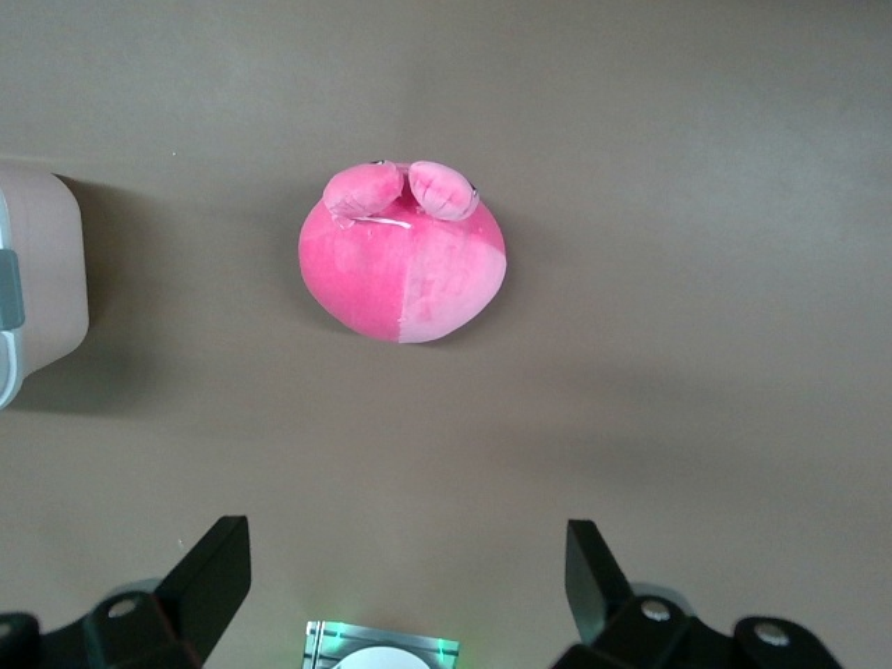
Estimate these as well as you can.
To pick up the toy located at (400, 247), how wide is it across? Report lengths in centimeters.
18.4 cm
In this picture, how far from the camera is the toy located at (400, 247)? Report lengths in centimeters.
42.8 cm
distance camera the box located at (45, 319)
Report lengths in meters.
0.486 m
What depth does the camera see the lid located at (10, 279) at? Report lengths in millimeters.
432 mm
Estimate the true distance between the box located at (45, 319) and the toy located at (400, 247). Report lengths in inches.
13.3 in
